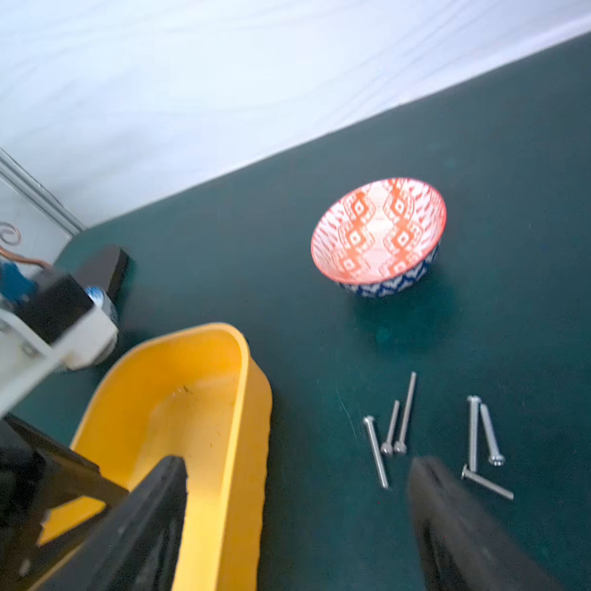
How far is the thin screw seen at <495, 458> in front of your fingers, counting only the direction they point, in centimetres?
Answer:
~7.4cm
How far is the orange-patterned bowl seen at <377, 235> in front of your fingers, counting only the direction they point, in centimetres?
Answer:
~26.4cm
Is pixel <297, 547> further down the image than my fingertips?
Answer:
yes
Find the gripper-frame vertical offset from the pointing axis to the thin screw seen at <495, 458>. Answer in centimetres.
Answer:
down 8.5cm
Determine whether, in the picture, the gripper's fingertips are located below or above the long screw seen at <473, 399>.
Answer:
below
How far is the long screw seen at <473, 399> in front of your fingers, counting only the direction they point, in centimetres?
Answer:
~10.7cm
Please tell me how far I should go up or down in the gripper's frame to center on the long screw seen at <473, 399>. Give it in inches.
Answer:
down 2.9in
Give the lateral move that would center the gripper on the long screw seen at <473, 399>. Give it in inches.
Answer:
right 4.8in
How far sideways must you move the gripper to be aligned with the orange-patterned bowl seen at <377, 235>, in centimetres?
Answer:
right 8.8cm
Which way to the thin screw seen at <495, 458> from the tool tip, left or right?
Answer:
right
